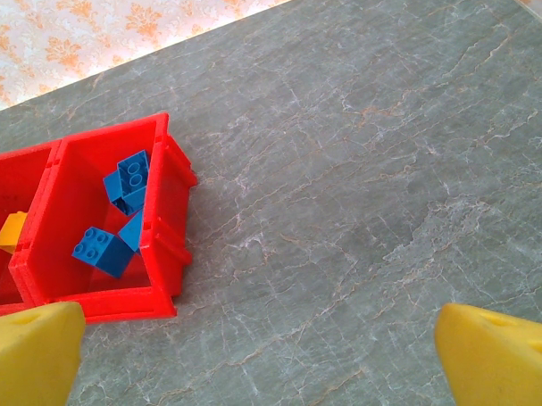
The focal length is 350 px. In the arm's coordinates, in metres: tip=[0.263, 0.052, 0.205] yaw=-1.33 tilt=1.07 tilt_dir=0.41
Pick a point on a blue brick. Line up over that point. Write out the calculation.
Blue brick: at (100, 249)
Going straight down, the gripper lands at: (342, 381)
Offset right in the picture: about -0.197 m
Offset up in the picture: about 0.107 m
Picture right, in the arm's axes = (cos(yaw), sin(yaw)) = (cos(-1.33), sin(-1.33)) = (0.238, -0.971)
Picture up, in the arm's axes = (-sin(yaw), cos(yaw)) = (0.971, 0.238)
Move = offset right * picture right + offset up * picture up = -0.197 * (0.238, -0.971) + 0.107 * (0.971, 0.238) = (0.057, 0.217) m
Target = tip + move = (0.263, 0.052) + (0.057, 0.217) = (0.320, 0.269) m
Length of the move = sqrt(0.057^2 + 0.217^2) = 0.224 m
Lined up before moving (within 0.02 m)? 0.224 >= 0.02, so no
